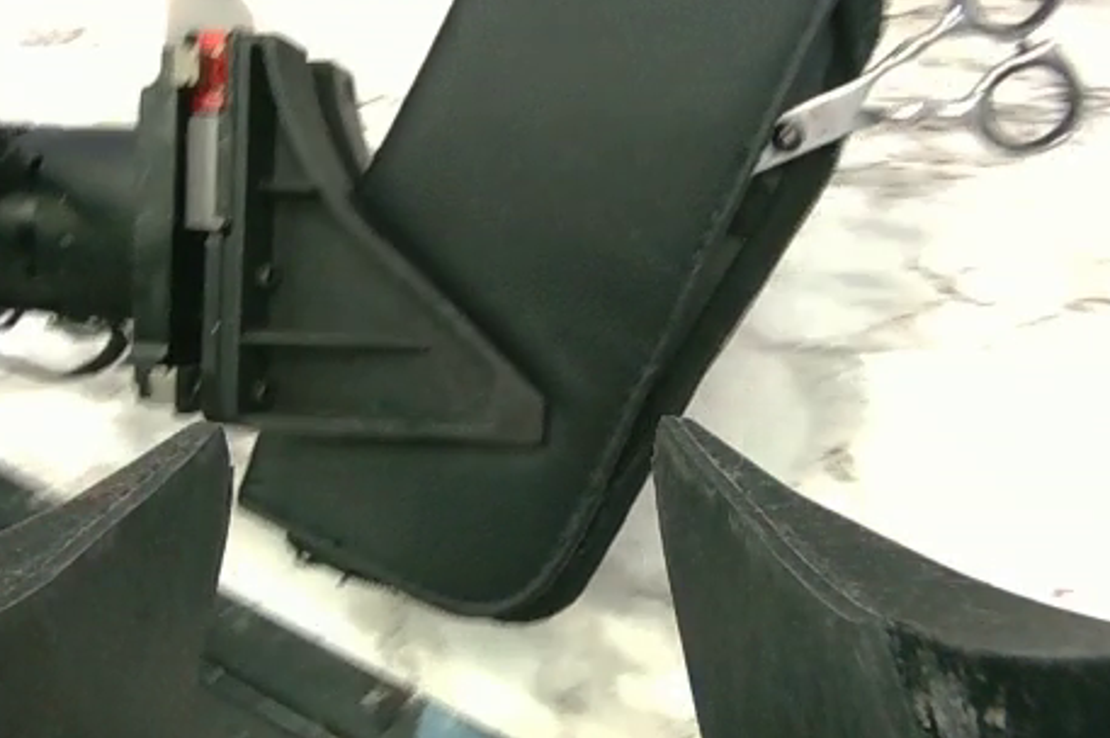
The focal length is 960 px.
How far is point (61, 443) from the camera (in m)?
0.43
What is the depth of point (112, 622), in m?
0.10
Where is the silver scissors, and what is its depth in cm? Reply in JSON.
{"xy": [824, 120], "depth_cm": 23.3}
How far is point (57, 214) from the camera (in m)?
0.25
